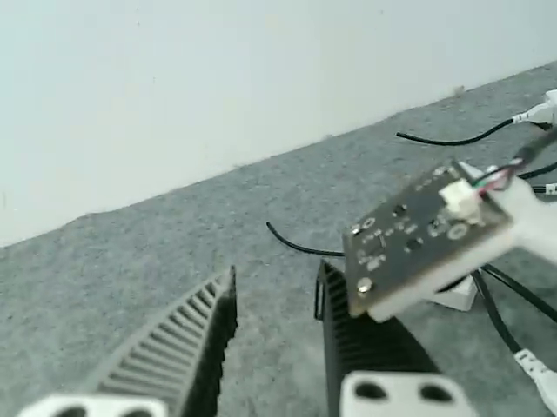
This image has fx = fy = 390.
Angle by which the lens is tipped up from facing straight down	55°
